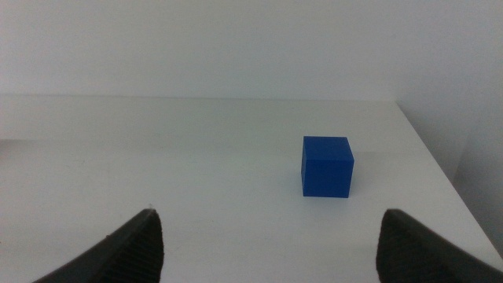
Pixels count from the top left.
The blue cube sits 10 in from the gripper's fingertips.
